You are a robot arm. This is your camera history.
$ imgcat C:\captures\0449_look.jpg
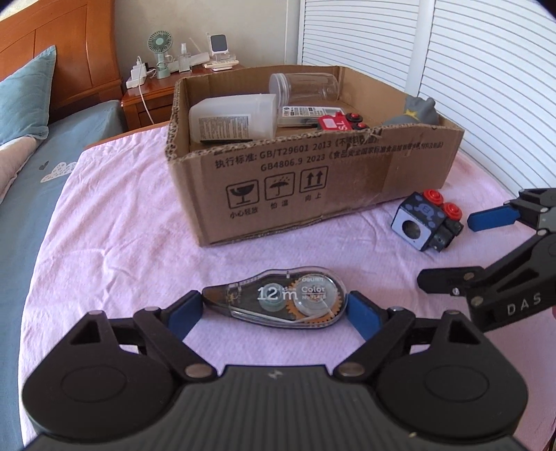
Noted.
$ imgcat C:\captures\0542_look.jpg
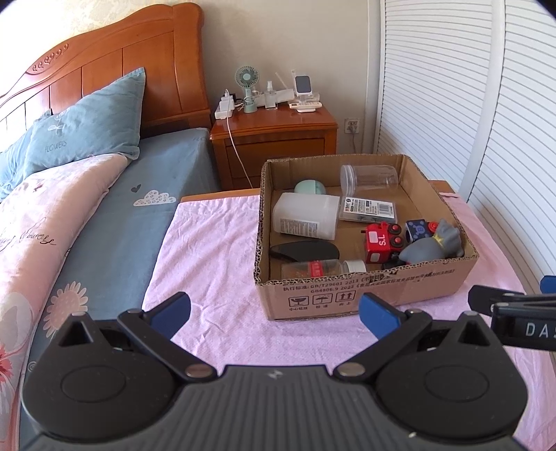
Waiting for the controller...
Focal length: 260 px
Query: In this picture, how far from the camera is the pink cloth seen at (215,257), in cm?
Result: 36.7
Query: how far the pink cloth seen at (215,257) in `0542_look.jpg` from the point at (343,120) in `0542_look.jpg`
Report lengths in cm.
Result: 119.5
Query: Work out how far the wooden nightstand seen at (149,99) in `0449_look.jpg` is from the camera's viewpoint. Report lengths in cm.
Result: 69.4
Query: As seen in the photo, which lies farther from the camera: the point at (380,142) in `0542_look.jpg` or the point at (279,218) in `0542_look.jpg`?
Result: point at (380,142) in `0542_look.jpg`
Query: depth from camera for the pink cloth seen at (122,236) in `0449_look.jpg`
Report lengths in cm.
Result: 19.1
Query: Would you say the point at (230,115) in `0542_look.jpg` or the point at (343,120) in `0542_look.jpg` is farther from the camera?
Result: point at (343,120) in `0542_look.jpg`
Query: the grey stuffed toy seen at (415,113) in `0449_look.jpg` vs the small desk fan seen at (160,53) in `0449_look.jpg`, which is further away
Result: small desk fan
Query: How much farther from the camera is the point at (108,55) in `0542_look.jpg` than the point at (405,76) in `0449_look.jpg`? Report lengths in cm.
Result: 21.4
